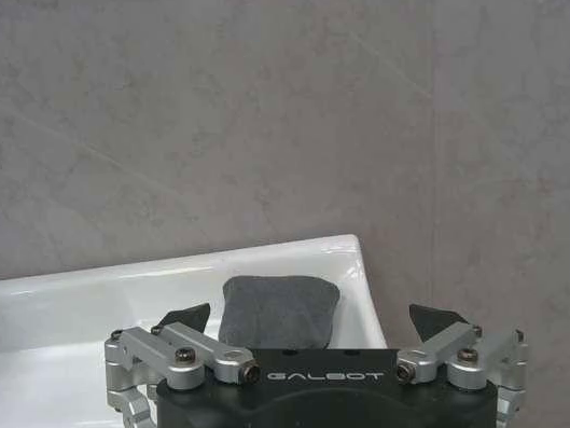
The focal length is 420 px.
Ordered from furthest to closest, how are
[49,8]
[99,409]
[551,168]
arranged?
1. [551,168]
2. [99,409]
3. [49,8]

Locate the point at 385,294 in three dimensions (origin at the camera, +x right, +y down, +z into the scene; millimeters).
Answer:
(104, 84, 434)

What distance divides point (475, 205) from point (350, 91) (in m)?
0.163

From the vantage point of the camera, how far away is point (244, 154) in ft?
1.195

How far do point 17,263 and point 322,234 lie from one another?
0.956ft

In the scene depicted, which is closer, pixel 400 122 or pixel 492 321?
pixel 400 122

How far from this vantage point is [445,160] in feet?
1.226

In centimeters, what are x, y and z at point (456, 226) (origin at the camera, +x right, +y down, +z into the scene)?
(16.5, 1.2, 40.2)

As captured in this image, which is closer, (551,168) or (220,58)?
(220,58)

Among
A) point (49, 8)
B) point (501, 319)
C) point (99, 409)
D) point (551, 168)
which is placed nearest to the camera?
point (49, 8)

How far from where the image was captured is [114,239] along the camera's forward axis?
39.3cm

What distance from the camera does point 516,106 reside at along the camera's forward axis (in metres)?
0.355

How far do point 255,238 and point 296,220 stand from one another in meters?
0.043

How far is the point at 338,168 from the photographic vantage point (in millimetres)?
373

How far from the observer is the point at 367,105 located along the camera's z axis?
0.350 m

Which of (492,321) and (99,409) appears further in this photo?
(492,321)

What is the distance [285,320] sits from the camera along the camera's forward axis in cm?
31.6

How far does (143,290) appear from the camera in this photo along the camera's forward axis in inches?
15.20

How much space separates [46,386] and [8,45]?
285 mm

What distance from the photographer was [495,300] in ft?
1.446

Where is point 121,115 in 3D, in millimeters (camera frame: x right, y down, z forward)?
(-134, -80, 346)

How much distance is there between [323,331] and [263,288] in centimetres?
6.5

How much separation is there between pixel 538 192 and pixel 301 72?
0.249 meters
